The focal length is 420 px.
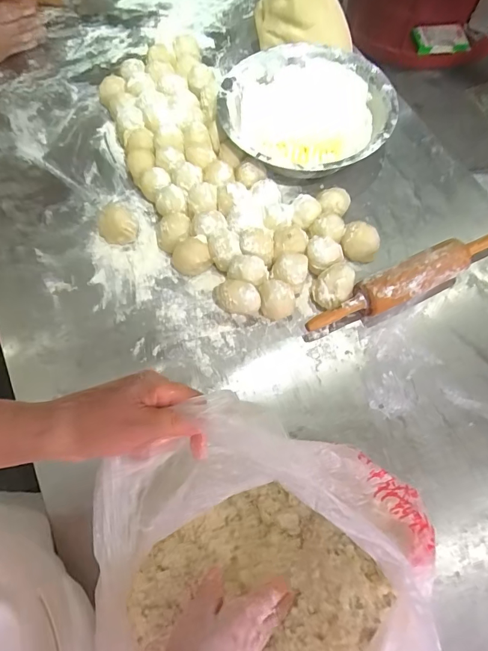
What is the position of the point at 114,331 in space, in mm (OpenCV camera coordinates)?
(-190, 9, 612)

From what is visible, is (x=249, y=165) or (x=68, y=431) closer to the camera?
(x=68, y=431)

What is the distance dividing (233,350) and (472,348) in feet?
1.117

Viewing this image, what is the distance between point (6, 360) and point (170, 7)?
2.727 ft

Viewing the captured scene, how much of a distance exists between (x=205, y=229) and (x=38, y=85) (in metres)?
0.555

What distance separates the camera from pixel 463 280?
64.0cm

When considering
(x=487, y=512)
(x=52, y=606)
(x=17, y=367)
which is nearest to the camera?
(x=52, y=606)

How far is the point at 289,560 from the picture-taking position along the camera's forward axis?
17.39 inches

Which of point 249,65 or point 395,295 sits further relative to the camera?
point 249,65

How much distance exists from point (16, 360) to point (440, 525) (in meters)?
0.609

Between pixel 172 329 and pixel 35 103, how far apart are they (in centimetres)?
55.5

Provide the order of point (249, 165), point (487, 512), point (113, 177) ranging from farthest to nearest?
point (113, 177)
point (249, 165)
point (487, 512)

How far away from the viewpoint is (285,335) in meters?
0.601

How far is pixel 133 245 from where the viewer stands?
0.660 meters

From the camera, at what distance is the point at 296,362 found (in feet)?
1.922

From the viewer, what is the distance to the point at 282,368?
58.2 cm

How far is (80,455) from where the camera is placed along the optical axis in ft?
1.054

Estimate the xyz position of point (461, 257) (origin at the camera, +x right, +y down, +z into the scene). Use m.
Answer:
(0.309, -0.096, 0.592)

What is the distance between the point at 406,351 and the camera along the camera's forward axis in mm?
590

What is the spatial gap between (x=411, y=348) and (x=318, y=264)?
0.585 ft

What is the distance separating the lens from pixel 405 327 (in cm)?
60.6

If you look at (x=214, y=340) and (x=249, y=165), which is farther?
(x=249, y=165)

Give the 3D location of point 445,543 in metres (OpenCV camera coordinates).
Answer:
(0.242, 0.261, 0.500)
